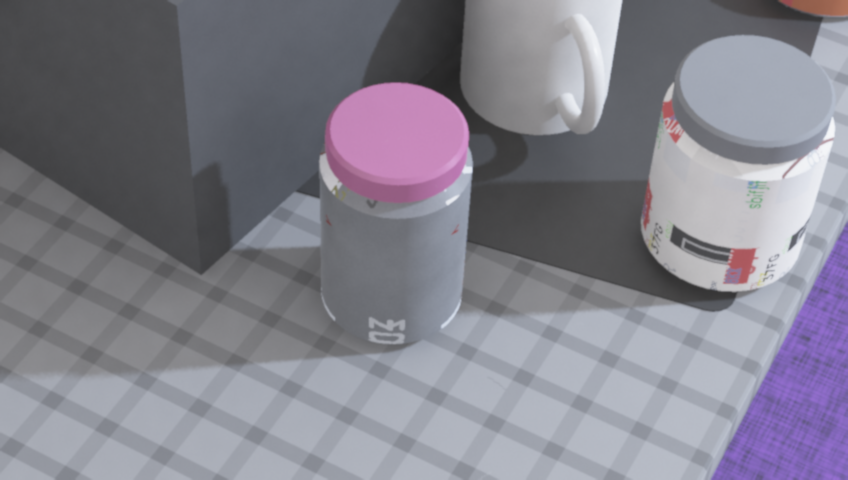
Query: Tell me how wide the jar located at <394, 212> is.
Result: 0.065 metres.
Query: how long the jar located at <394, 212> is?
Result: 0.122 metres.
